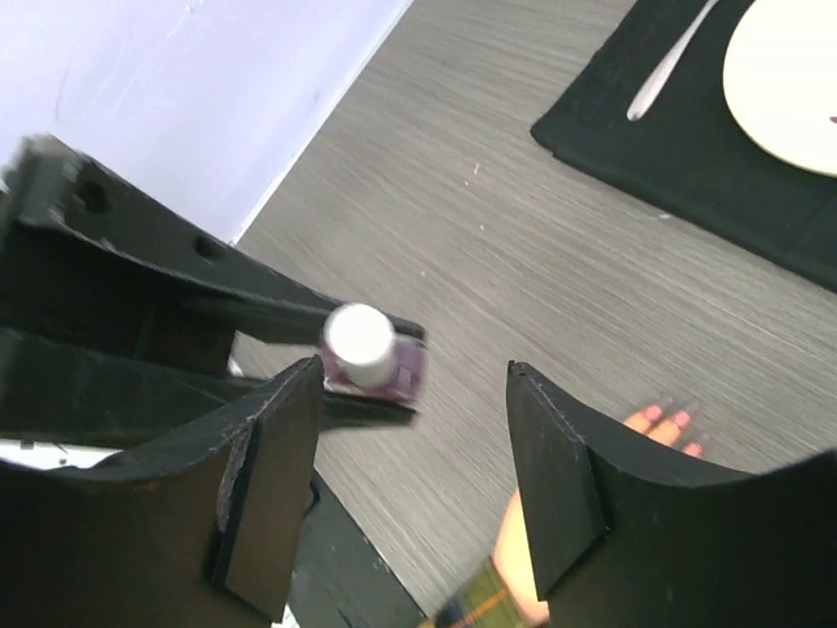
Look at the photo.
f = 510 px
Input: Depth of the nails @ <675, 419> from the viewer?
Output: 35.0cm
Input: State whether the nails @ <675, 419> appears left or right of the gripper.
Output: Right
